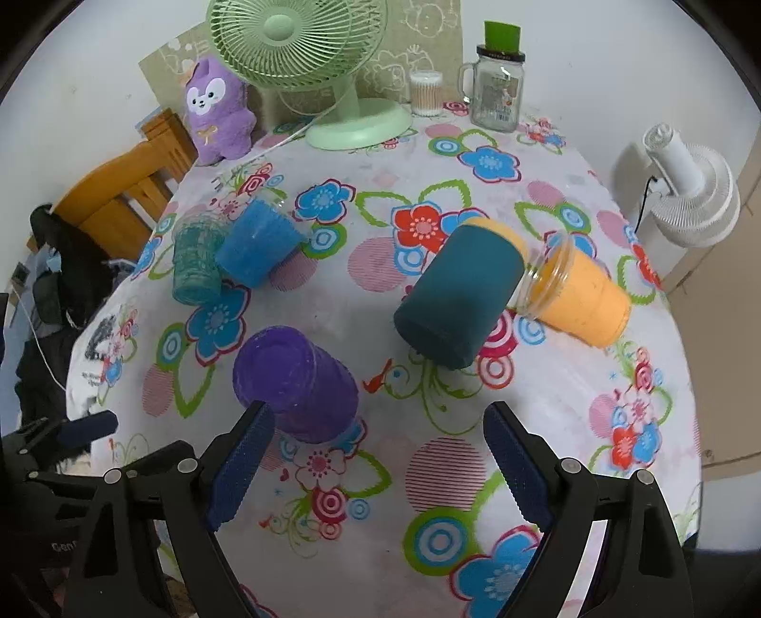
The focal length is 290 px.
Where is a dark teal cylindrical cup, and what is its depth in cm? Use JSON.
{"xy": [455, 303], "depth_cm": 18.3}
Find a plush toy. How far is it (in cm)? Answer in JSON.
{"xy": [223, 123], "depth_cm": 35.6}
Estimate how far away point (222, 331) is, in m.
0.262
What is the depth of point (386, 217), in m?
0.296
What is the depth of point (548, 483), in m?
0.062
